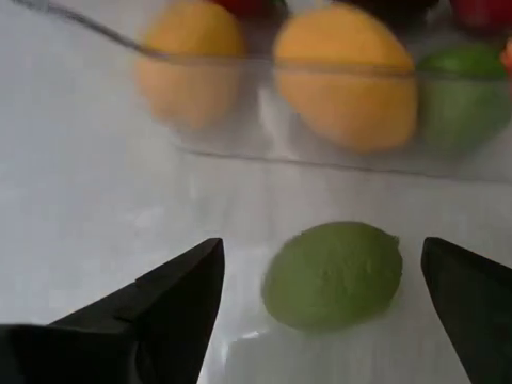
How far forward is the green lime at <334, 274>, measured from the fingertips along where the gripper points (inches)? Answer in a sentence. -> The remaining forward travel before the fingers are even with the green lime at <334, 274> is 0.7 in.
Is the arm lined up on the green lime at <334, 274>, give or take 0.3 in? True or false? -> false
